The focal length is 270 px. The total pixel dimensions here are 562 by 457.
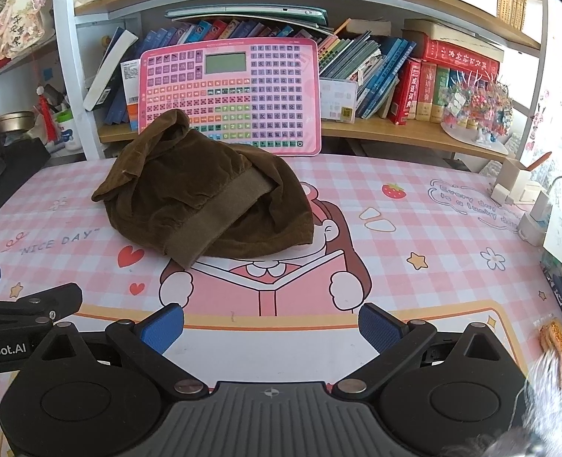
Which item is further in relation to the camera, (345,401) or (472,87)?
(472,87)

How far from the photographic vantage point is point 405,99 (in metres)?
0.465

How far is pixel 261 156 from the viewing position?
274mm

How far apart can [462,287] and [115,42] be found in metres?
0.632

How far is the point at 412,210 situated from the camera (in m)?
0.351

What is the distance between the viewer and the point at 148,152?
26.4 centimetres

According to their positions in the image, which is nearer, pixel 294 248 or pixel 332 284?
pixel 332 284

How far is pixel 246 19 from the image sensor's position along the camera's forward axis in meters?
0.395

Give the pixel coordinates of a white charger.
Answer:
(535, 219)

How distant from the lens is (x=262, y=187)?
27.4 cm

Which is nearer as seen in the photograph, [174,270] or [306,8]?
[174,270]

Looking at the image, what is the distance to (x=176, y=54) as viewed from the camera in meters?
0.389

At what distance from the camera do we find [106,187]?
0.313 m

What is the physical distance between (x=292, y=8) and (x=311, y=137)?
0.224 metres

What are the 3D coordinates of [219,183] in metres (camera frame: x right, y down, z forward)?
(-0.057, -0.042, 0.254)

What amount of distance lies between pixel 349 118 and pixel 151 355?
50.2 centimetres

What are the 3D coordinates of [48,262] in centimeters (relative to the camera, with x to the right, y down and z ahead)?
(-29.3, 4.0, 26.0)

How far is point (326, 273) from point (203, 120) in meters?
0.322
